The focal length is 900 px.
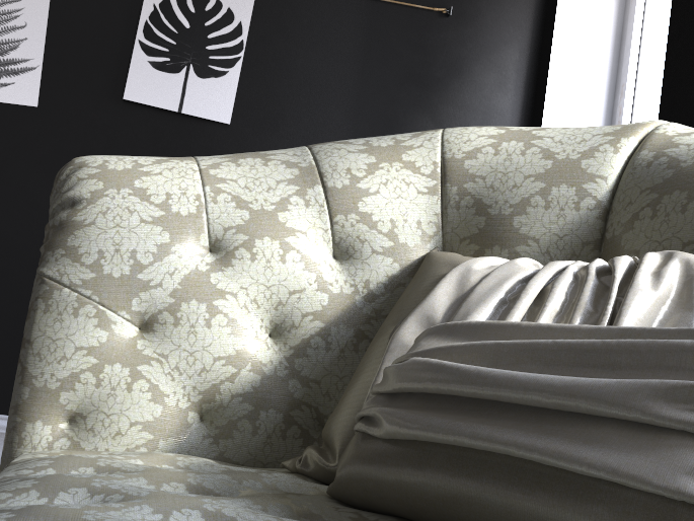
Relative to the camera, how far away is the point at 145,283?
146 centimetres

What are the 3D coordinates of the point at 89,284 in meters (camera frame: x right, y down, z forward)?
(-0.41, 0.04, 1.44)

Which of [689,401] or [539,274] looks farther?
[539,274]

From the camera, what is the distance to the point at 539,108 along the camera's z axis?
3.73 meters

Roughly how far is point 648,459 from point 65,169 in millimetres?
1221

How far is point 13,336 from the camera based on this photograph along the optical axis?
3.16 m

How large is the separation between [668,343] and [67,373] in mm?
958

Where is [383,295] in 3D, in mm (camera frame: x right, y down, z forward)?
(62, 60, 1536)

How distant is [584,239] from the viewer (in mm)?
1488

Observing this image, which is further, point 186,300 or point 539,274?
point 186,300

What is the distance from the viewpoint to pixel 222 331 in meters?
1.46

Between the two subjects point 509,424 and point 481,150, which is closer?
point 509,424

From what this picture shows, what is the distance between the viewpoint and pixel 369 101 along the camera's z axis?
3.60 meters

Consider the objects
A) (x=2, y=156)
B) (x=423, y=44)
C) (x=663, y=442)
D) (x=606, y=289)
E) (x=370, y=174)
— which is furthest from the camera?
(x=423, y=44)

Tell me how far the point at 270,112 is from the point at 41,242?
3.24 ft

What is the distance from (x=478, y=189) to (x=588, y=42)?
244 cm

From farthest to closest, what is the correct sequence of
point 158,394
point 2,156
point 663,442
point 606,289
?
point 2,156 > point 158,394 > point 606,289 > point 663,442

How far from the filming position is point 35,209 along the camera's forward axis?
3.23 m

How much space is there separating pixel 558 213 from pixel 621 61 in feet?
8.23

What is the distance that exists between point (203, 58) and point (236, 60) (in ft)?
0.42

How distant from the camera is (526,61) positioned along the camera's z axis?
379 centimetres

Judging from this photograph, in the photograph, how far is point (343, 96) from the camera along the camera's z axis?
3.57 meters

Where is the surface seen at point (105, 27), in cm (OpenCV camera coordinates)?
(-89, -86, 336)
